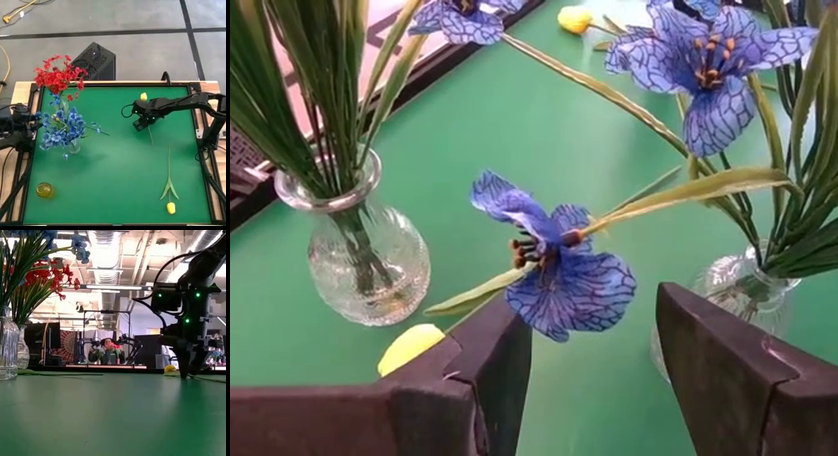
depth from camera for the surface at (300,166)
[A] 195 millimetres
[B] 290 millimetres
[A] 195 millimetres
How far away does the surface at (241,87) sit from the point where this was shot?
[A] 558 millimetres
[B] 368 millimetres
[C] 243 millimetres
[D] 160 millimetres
[D] 160 millimetres
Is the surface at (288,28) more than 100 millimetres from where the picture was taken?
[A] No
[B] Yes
[B] Yes
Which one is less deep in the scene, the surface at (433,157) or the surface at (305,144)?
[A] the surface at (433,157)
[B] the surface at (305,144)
[B] the surface at (305,144)
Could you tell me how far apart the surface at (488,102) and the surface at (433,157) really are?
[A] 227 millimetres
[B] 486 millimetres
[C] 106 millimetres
[C] 106 millimetres
